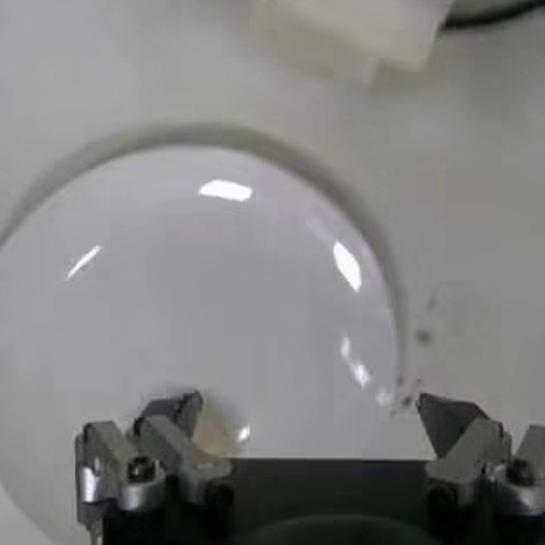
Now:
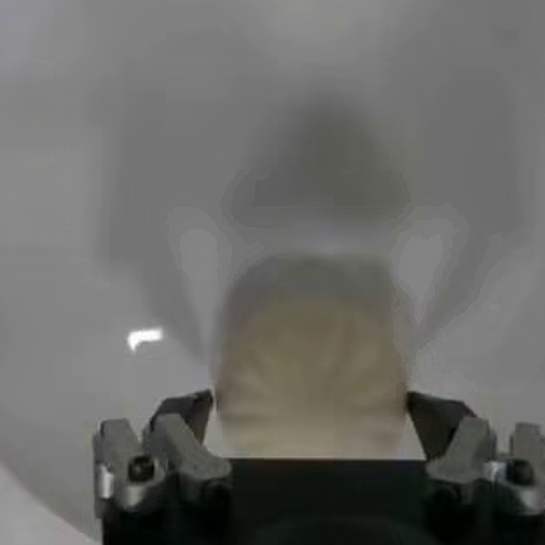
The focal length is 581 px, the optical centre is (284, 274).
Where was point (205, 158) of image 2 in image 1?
[145, 325]
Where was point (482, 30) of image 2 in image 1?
[308, 287]
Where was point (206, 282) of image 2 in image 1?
[130, 393]
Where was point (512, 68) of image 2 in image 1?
[320, 309]
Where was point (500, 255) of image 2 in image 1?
[298, 407]
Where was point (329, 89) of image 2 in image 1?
[220, 302]
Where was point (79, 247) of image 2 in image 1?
[63, 361]
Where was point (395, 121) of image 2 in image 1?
[253, 324]
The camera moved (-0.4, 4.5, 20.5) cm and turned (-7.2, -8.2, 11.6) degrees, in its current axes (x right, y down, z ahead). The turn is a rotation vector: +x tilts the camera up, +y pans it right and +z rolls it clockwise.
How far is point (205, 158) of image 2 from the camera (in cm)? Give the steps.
In image 1: (145, 325)
Lens distortion: small
Without the rotation = (145, 325) rotated by (7.2, 8.2, -11.6) degrees = (236, 270)
Parallax in y = 270 − 158 = 112 px
Pixels from centre = 270 − 274 = -4 px
Depth = (focal length × move down − pixels from centre × move ahead) / parallax = (581 × 4.5 − (-4) × 20.5) / 112 = (2614.5 − (-82)) / 112 = 2696.5 / 112 = 24.1 cm
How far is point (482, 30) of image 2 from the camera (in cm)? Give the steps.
In image 1: (308, 287)
Lens distortion: small
Without the rotation = (308, 287) rotated by (7.2, 8.2, -11.6) degrees = (387, 200)
Parallax in y = 200 − 30 = 170 px
Pixels from centre = 200 − 274 = -74 px
Depth = (focal length × move down − pixels from centre × move ahead) / parallax = (581 × 4.5 − (-74) × 20.5) / 170 = (2614.5 − (-1517)) / 170 = 4131.5 / 170 = 24.3 cm
